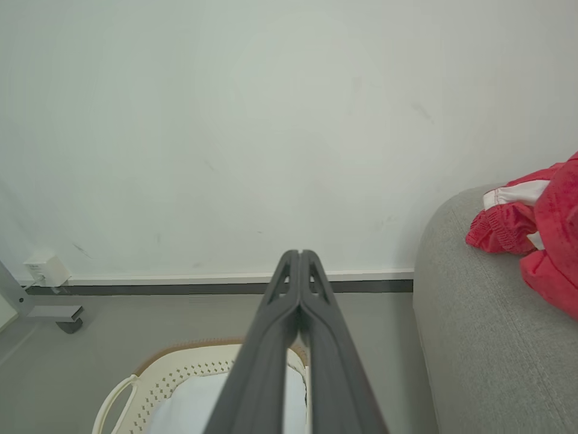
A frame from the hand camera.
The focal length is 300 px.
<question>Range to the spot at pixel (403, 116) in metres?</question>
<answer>0.530 metres</answer>
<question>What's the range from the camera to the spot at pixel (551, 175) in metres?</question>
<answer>0.251 metres</answer>
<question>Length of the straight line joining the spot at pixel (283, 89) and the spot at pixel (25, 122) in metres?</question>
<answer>0.602 metres</answer>
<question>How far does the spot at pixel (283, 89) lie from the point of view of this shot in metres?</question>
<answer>0.550 metres</answer>
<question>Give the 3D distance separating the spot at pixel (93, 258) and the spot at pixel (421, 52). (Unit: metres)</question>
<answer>0.957 metres</answer>
